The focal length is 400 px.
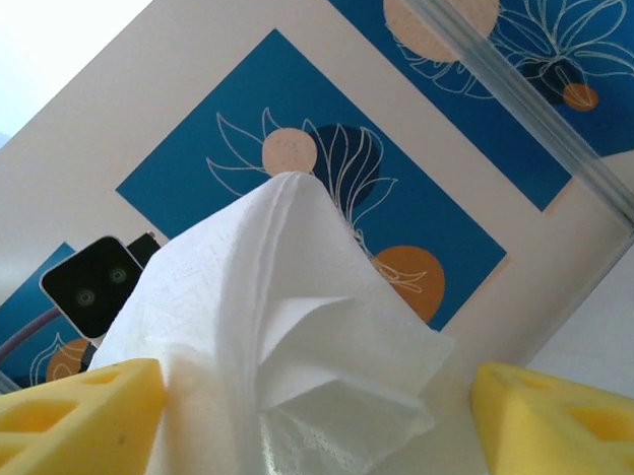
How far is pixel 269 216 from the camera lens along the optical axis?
0.101 m

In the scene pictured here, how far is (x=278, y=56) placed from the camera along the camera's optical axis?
2.371 ft

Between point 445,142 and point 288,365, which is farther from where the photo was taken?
point 445,142

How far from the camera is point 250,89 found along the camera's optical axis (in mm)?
716

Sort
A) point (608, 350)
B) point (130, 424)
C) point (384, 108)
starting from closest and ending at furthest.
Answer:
point (130, 424), point (608, 350), point (384, 108)

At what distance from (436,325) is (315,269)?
717 millimetres

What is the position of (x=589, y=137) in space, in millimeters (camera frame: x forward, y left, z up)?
(747, -511, 187)

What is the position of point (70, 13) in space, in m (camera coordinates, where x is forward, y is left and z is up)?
(0.702, 0.442, 0.402)

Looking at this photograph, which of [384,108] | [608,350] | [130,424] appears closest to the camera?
[130,424]

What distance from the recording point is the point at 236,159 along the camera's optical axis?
712 mm

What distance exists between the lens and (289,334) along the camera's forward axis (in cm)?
8.7

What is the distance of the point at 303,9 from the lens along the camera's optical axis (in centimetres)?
72.8

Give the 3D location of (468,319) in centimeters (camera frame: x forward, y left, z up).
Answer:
(76.7, -29.1, -15.7)

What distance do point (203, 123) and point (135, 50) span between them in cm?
17.4

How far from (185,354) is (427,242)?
70.7 centimetres

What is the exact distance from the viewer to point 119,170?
0.688m

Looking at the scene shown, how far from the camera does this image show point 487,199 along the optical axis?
0.775 meters

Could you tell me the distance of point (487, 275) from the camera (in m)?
0.773

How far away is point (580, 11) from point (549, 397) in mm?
705

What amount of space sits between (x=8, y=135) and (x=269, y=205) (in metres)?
0.805

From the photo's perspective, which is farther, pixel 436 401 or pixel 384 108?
pixel 384 108

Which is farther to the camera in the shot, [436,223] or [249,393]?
[436,223]

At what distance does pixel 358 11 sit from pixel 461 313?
1.974 ft
